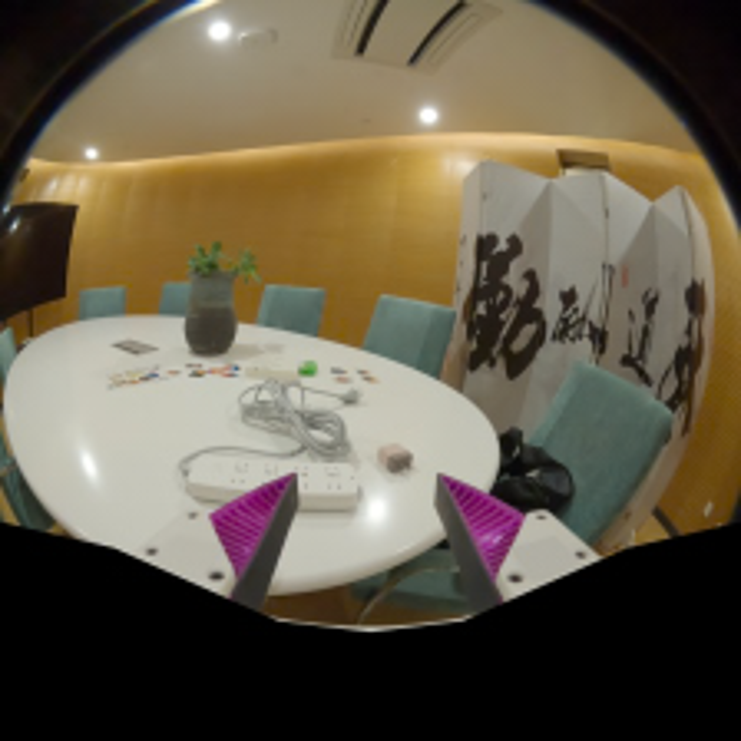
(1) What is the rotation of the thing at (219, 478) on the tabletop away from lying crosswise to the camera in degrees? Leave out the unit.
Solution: 10
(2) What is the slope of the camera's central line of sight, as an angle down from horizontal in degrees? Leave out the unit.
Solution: 17
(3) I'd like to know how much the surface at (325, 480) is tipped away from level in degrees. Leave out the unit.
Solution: 3
